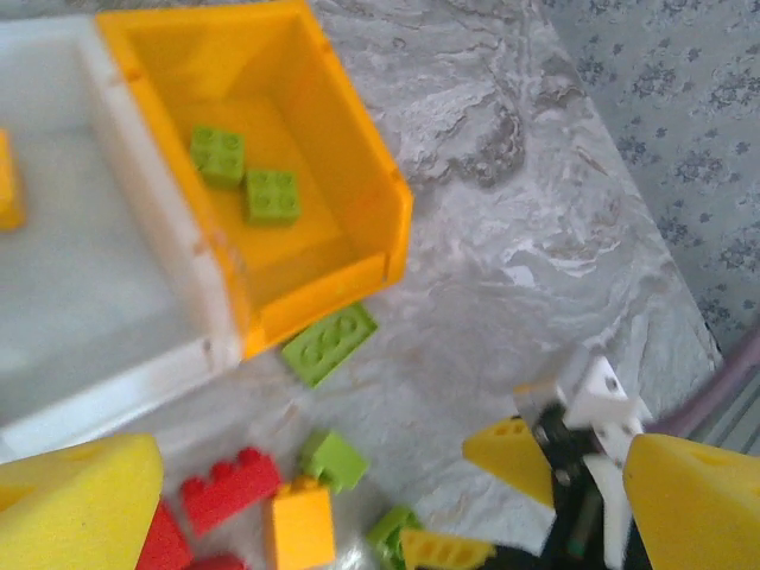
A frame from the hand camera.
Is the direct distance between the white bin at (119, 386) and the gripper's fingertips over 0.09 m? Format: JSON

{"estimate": true}

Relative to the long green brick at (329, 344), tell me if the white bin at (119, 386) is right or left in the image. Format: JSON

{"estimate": "left"}

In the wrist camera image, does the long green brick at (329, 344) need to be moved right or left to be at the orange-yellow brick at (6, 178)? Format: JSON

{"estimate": "left"}

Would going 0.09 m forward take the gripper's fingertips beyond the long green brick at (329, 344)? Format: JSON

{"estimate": false}

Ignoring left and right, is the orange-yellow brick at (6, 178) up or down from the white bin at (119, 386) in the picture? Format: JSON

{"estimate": "up"}

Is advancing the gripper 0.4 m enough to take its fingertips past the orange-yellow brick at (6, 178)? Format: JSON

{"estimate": true}

